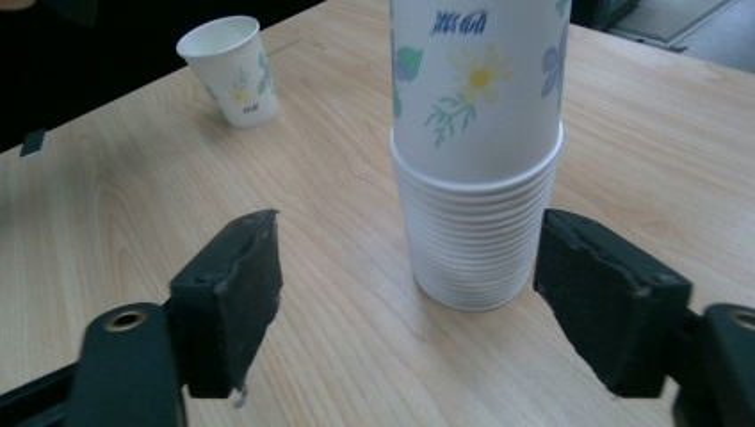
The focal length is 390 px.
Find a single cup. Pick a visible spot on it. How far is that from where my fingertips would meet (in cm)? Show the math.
Where the fingertips would meet: at (407, 242), depth ~ 11.2 cm
Single cup: at (234, 72), depth ~ 32.7 cm
Ahead = object depth - fingertip depth = 32.7 - 11.2 = 21.5 cm
Right of the fingertips ~ -12.9 cm
Down from the fingertips ~ -12.9 cm
Straight-line distance = sqrt(ahead**2 + right**2 + down**2) = sqrt(21.5**2 + (-12.9)**2 + (-12.9)**2) = 28.2 cm
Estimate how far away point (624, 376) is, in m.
0.072
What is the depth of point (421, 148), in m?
0.146
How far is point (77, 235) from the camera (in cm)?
31.4
